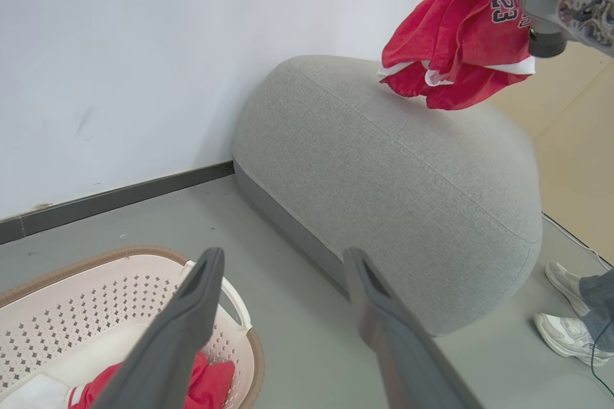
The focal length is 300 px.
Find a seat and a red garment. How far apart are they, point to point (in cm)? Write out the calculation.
Seat: at (389, 167), depth ~ 46.4 cm
Red garment: at (454, 49), depth ~ 40.2 cm
Offset across the image ~ 16.8 cm
Depth offset = 46.4 - 40.2 = 6.2 cm
Total distance = sqrt(offset across the image**2 + depth offset**2) = sqrt(16.8**2 + 6.2**2) = 17.9 cm
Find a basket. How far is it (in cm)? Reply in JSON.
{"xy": [18, 322], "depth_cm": 29.3}
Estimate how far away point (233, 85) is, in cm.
57.8
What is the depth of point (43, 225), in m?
0.482
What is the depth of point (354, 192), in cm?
50.1
